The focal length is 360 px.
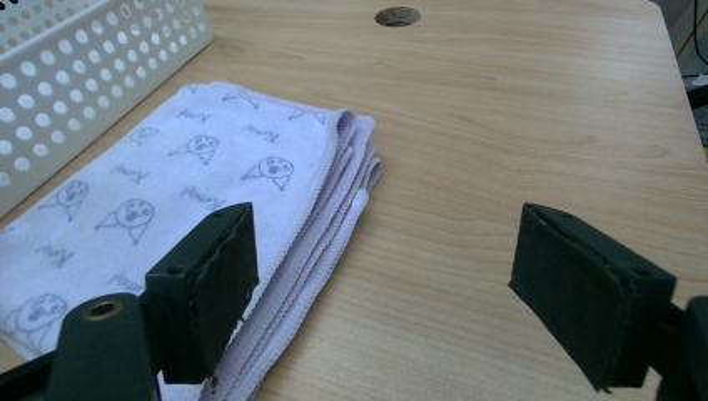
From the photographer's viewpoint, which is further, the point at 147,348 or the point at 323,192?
the point at 323,192

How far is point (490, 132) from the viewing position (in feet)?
0.853

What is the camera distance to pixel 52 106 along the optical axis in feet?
0.853

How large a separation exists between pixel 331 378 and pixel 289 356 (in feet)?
0.074

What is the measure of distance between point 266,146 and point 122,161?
90 millimetres

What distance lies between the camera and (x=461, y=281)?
188mm

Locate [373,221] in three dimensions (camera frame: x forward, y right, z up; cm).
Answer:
(21.8, 1.2, -1.3)

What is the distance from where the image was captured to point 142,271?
0.179 metres

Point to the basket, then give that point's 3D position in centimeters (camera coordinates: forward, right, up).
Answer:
[91,50], at (27.5, -20.0, 11.4)

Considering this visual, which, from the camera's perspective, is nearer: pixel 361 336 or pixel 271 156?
pixel 361 336

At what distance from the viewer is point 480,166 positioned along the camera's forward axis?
0.239m

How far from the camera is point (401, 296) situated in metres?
0.186

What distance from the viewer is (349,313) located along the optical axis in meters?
0.182

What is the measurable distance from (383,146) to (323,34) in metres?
0.188

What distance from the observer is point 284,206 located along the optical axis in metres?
0.200

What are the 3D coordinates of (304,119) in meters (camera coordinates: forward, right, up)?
(0.245, -0.033, 0.054)

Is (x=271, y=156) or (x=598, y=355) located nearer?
(x=598, y=355)

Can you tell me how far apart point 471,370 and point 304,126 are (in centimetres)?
17.1
